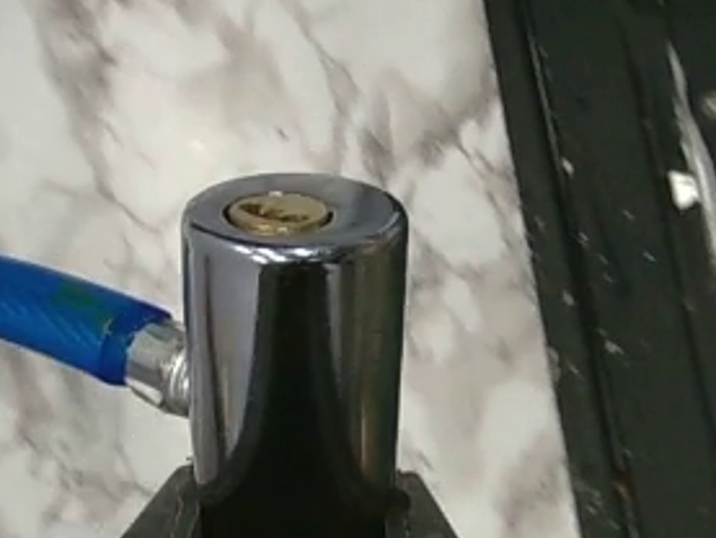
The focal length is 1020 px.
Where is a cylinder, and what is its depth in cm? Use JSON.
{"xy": [293, 254], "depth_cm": 9.8}
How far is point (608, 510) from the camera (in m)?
0.469
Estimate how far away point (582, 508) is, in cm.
47.0
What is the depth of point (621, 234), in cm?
47.9
